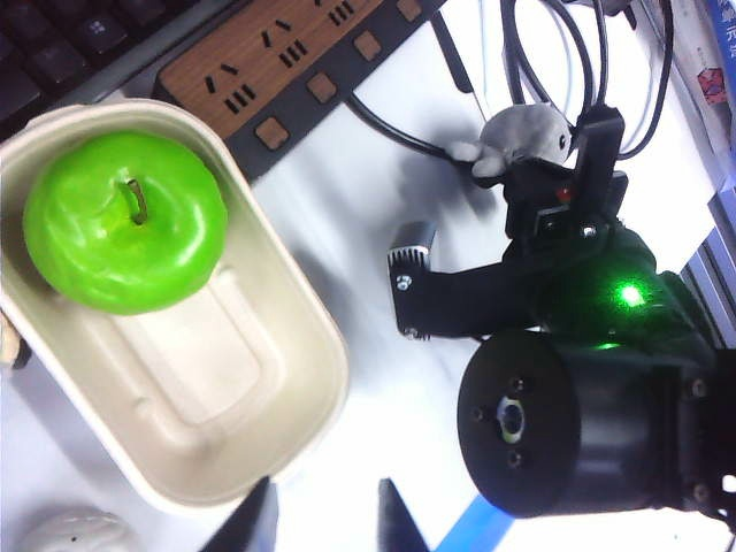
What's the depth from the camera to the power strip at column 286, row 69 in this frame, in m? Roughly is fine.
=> 0.29 metres
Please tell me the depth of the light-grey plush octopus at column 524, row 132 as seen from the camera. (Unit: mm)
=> 325 millimetres
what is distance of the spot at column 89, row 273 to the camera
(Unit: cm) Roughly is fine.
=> 21 centimetres
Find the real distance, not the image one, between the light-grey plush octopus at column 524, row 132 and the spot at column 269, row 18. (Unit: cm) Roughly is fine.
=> 16 centimetres
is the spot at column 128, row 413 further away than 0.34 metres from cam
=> No
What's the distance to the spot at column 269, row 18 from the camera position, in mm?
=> 285 millimetres
